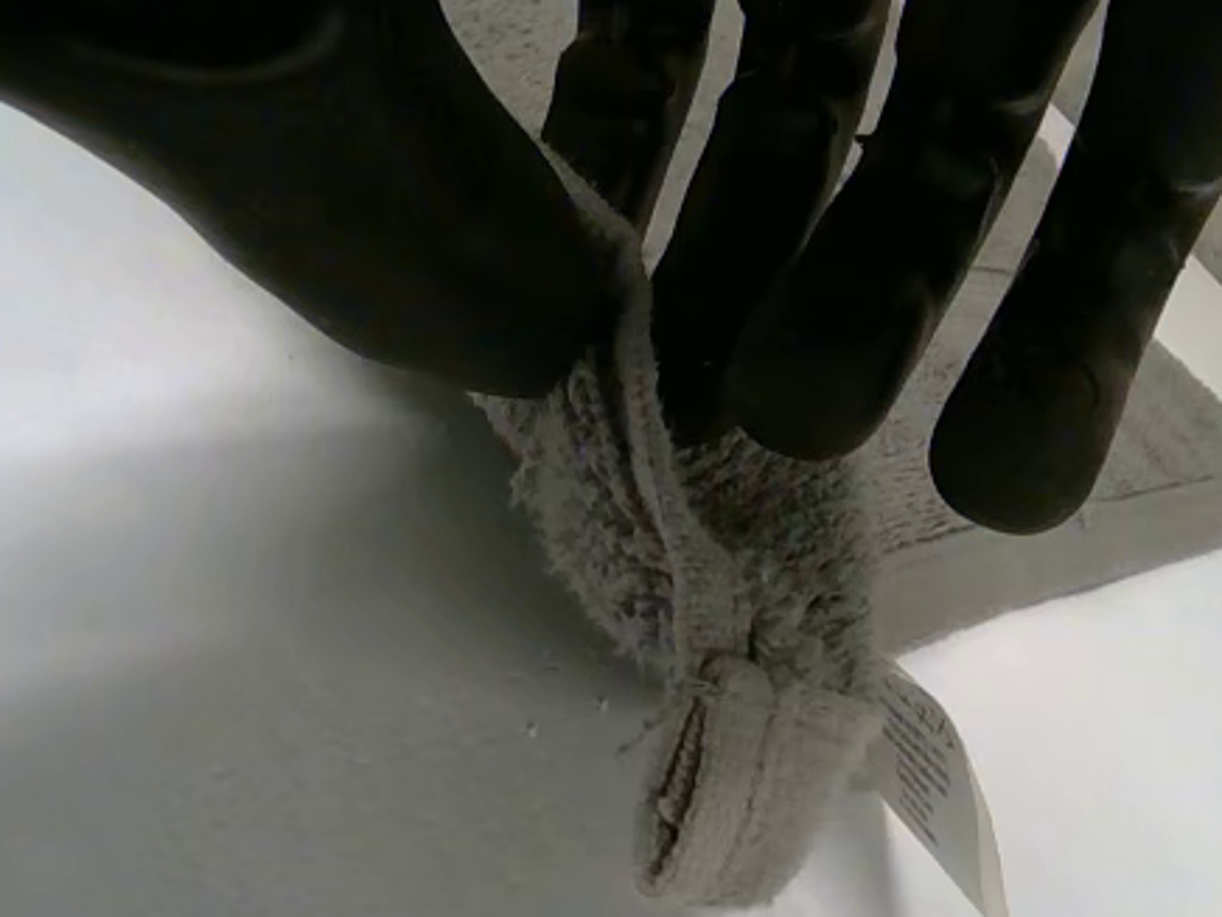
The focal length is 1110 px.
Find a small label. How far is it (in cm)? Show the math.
Pixel: (943, 792)
Edges: (902, 819), (977, 782)
Size in the image = sqrt((977 - 902)^2 + (819 - 782)^2) = 84 px
True size: about 1.3 cm
Distance = focal length * true size / size in the image = 1110 * 1.3 / 84 = 17.2 cm
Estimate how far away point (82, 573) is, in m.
0.125
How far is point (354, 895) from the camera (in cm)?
12.0
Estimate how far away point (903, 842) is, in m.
0.174
